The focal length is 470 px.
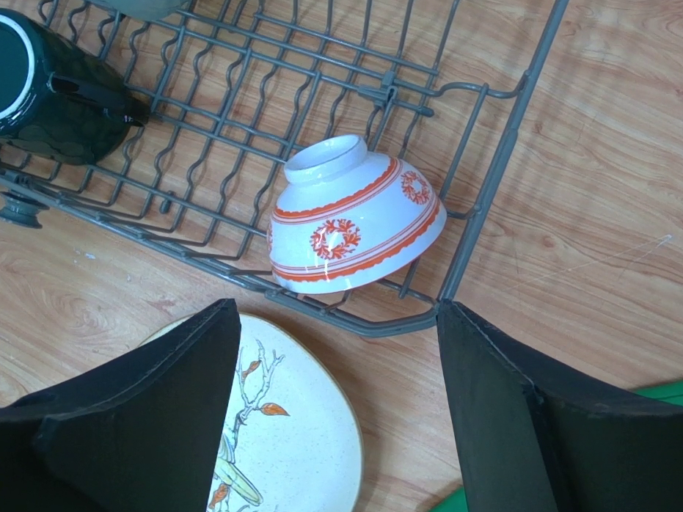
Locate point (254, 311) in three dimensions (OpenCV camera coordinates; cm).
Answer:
(-6.7, 4.2, 36.3)

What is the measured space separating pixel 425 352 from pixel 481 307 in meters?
0.053

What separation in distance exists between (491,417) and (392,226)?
0.532 feet

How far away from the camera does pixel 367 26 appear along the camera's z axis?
1.179ft

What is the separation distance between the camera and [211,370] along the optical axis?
0.391 feet

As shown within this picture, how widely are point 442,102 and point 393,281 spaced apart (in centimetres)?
13.8

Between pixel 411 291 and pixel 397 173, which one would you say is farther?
pixel 411 291

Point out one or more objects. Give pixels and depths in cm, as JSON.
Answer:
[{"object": "bowl", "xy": [354, 219], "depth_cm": 25.1}]

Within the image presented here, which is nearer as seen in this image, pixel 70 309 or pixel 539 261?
pixel 539 261

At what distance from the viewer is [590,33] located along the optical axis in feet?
1.127

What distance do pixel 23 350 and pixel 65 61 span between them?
23.5 centimetres

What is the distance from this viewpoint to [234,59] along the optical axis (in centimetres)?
37.3

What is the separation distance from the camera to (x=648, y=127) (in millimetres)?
337

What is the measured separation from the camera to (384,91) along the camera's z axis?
355mm

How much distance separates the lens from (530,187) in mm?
345

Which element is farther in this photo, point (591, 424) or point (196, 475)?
point (196, 475)

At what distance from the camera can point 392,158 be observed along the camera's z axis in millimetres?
269

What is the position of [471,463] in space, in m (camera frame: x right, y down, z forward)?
(0.030, 0.048, 0.109)
